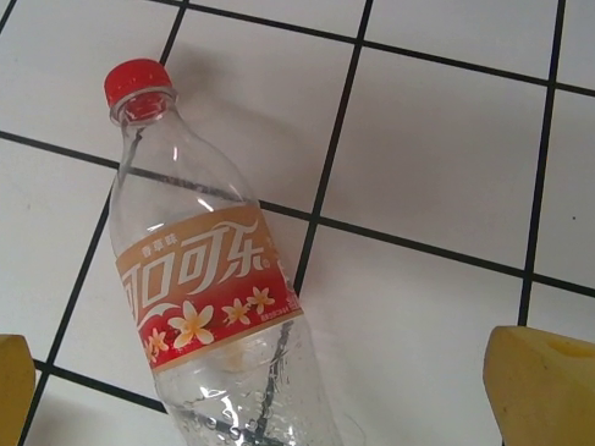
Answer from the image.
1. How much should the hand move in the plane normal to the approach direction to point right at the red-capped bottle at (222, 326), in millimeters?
10 mm left, then 44 mm down
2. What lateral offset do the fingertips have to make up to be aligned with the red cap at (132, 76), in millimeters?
52 mm left
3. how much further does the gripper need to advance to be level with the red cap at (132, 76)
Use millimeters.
approximately 141 mm
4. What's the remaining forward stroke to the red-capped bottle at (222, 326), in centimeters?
approximately 5.5 cm
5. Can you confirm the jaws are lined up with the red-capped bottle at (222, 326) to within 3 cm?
no
